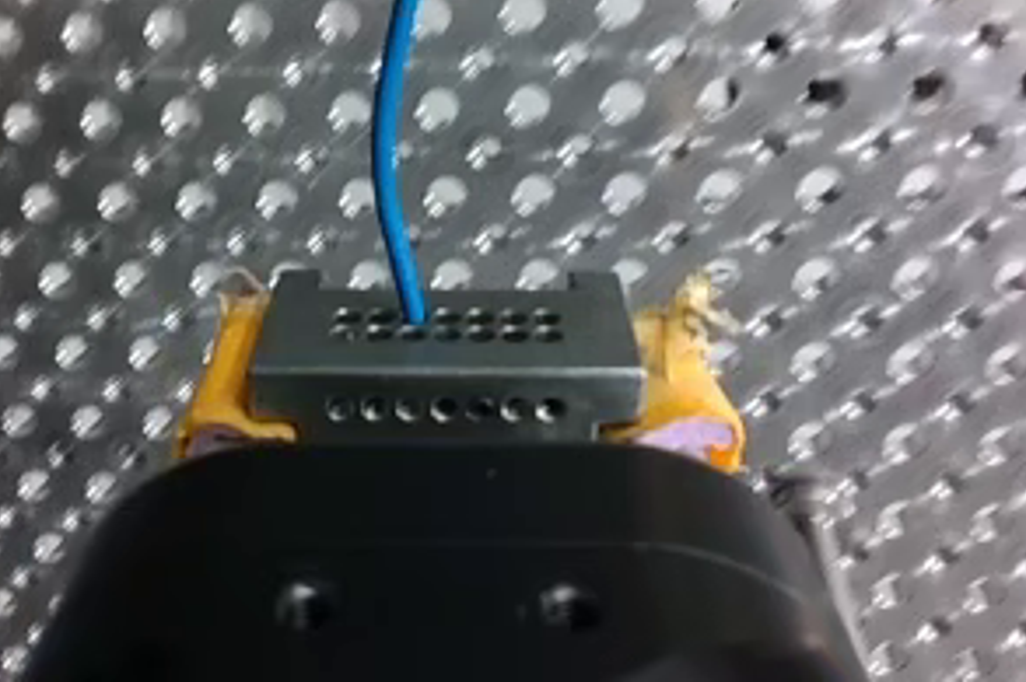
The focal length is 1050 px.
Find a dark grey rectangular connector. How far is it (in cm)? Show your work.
Pixel: (520, 361)
Opposite edges: (257, 356), (639, 356)
Size in the image = 639 - 257 = 382 px
Real size: about 4.3 cm
Distance = focal length * real size / size in the image = 1050 * 4.3 / 382 = 11.8 cm
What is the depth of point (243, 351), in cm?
12.8
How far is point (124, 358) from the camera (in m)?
0.268
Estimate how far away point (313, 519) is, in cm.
7.8
